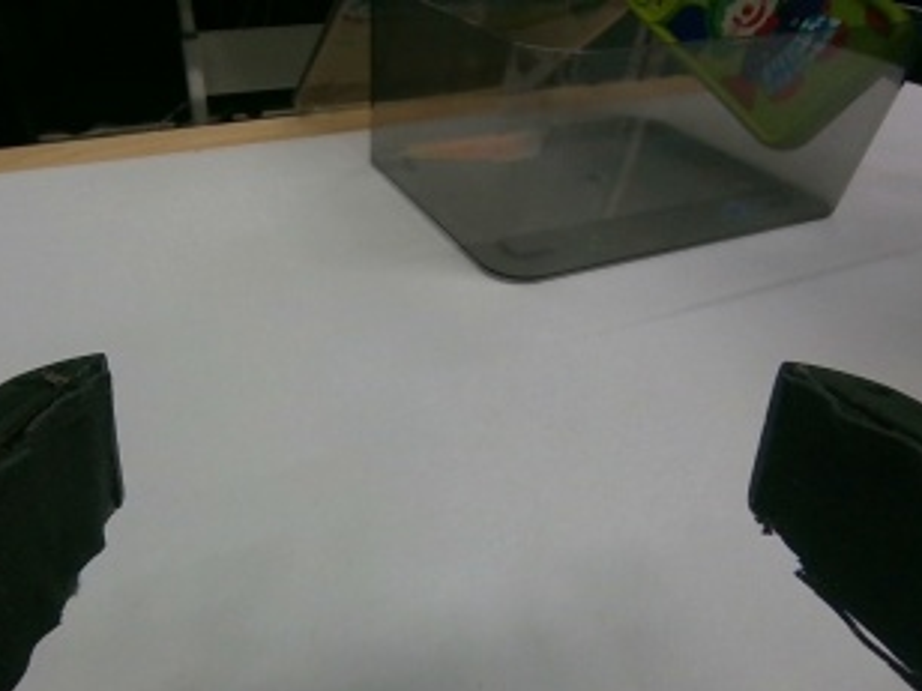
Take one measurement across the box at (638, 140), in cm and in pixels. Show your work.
True span ≈ 25.4 cm
Opposite edges: (372, 140), (869, 140)
Apparent span = 869 - 372 = 497 px
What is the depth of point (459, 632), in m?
0.166
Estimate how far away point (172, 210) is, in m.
0.339
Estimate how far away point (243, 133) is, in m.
0.440
